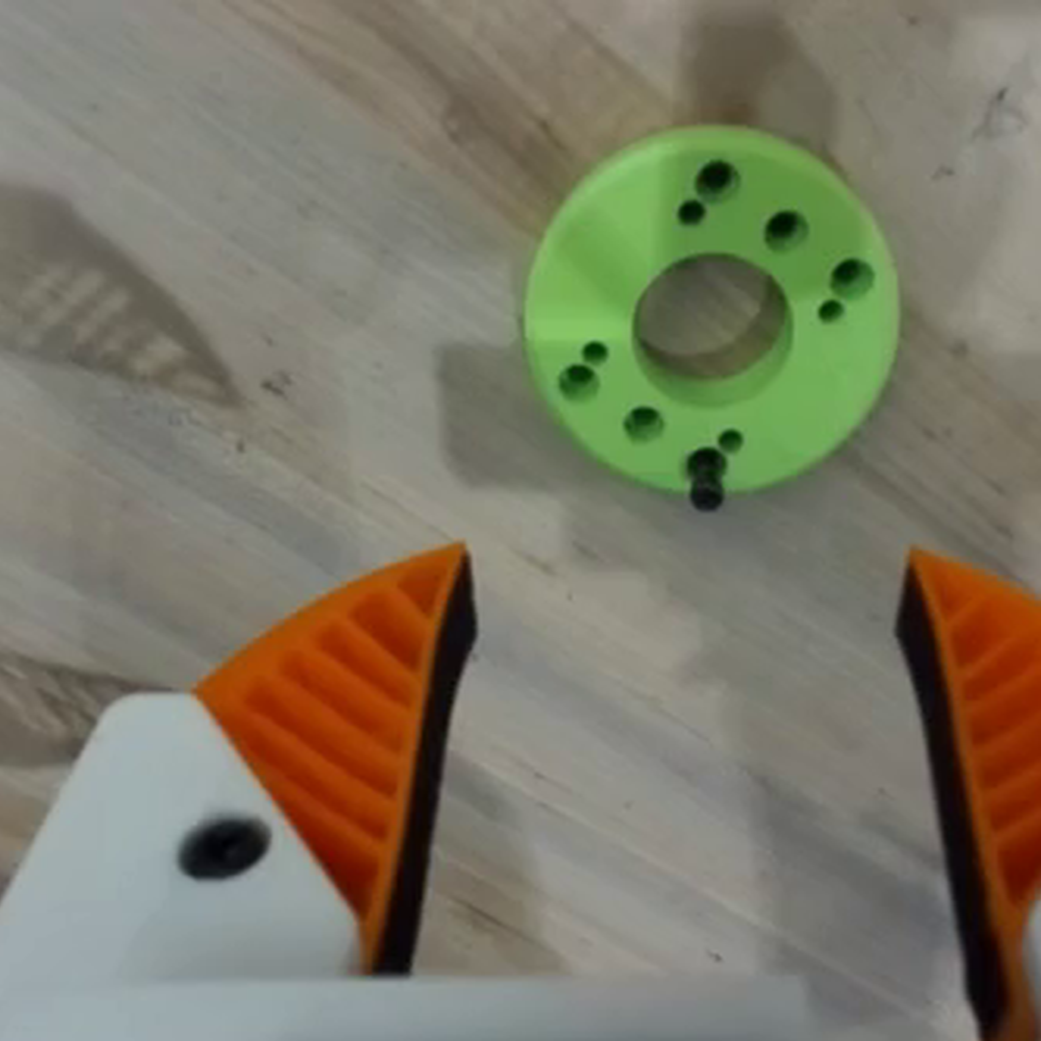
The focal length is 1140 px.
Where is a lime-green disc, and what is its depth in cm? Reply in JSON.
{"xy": [714, 189], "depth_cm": 25.7}
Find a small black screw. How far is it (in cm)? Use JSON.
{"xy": [226, 842], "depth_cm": 12.1}
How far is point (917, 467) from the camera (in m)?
0.31
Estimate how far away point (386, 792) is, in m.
0.13
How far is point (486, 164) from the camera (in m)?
0.27
